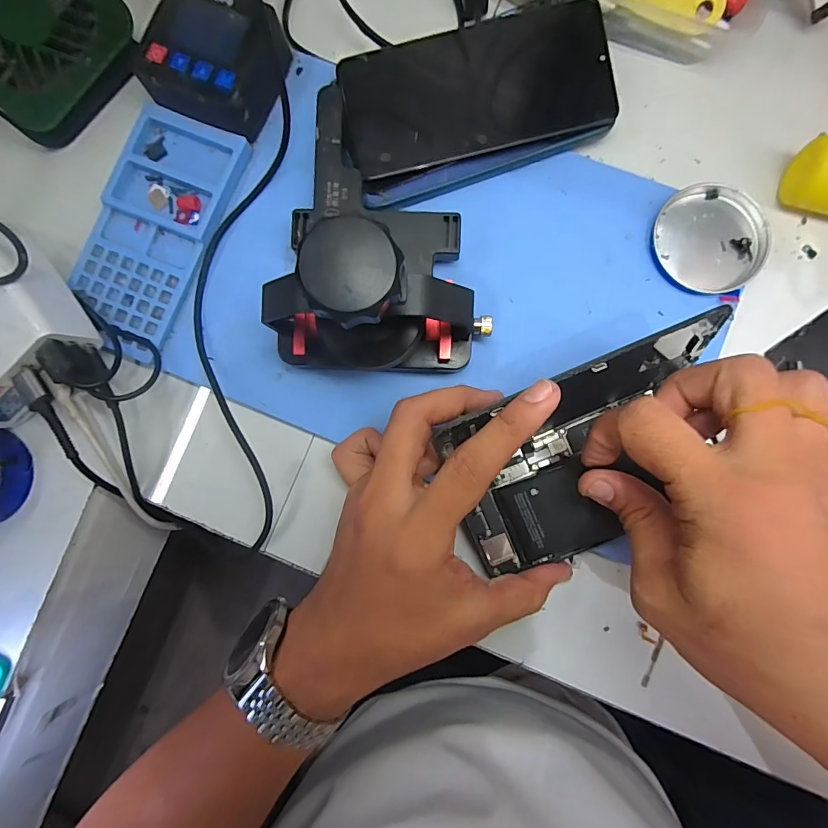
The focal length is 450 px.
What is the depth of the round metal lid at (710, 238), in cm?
27.0
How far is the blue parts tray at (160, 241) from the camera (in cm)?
27.7
